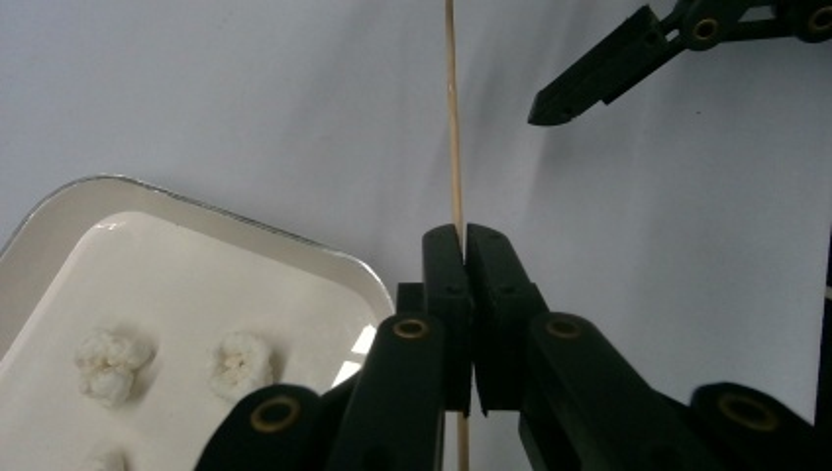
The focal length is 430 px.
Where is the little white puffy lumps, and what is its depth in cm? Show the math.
Pixel: (112, 358)
Edges: (78, 347), (134, 380)
Apparent size = sqrt((134 - 78)**2 + (380 - 347)**2) = 65 px
Real size ~ 2.2 cm
Depth = focal length * real size / apparent size = 430 * 2.2 / 65 = 14.6 cm
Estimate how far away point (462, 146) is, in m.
0.172
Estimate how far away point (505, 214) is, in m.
0.161
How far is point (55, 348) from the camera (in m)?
0.158
